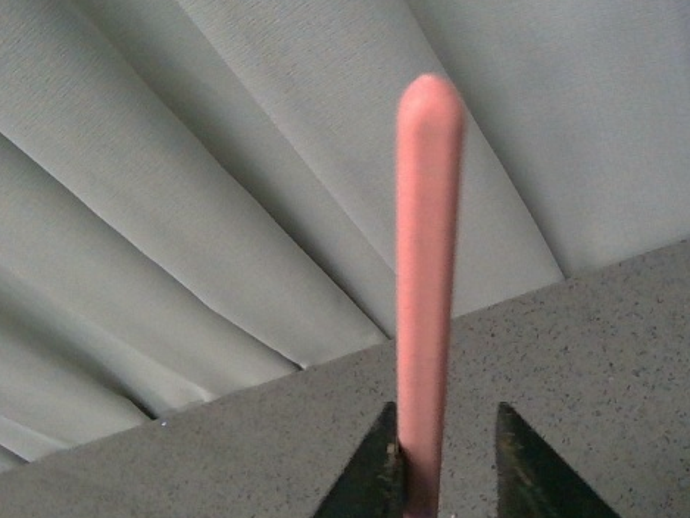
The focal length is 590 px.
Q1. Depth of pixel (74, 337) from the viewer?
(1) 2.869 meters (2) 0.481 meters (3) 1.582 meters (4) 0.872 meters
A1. (2)

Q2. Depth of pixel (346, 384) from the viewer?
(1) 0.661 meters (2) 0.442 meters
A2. (2)

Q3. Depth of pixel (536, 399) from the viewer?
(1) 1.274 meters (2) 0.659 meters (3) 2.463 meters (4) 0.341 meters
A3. (4)

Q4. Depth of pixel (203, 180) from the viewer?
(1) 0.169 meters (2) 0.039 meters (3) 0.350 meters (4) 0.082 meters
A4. (3)

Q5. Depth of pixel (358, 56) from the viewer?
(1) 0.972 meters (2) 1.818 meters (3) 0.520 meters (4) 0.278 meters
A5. (4)

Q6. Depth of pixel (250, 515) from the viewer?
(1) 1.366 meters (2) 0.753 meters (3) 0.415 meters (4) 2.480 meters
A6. (3)

